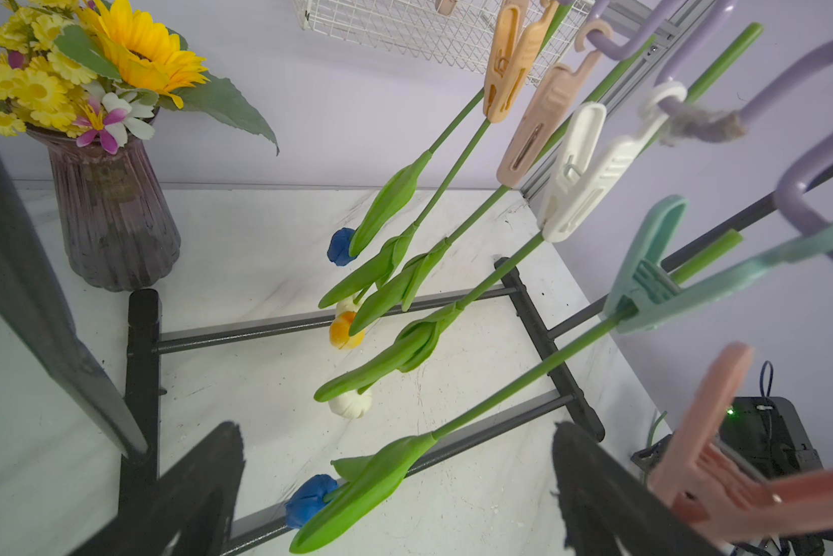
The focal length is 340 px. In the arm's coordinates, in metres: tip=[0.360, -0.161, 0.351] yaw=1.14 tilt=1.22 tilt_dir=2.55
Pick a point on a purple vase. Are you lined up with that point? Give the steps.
Purple vase: pixel (122, 239)
Going straight down, the gripper lands at: (267, 528)
Offset right in the picture ≈ -0.200 m
Offset up in the picture ≈ 0.204 m
Picture right, in the arm's axes = (cos(yaw), sin(yaw)) = (cos(1.14), sin(1.14)) = (0.418, 0.909)
Picture up, in the arm's axes = (-sin(yaw), cos(yaw)) = (-0.909, 0.418)
Move = offset right × picture right + offset up × picture up = -0.200 × (0.418, 0.909) + 0.204 × (-0.909, 0.418) = (-0.269, -0.097) m
Goal = tip + move = (0.360, -0.161) + (-0.269, -0.097) = (0.091, -0.258) m
Distance to move = √((-0.269)² + (-0.097)²) = 0.286 m
Lined up (within 0.02 m)? 0.286 ≥ 0.02, so no
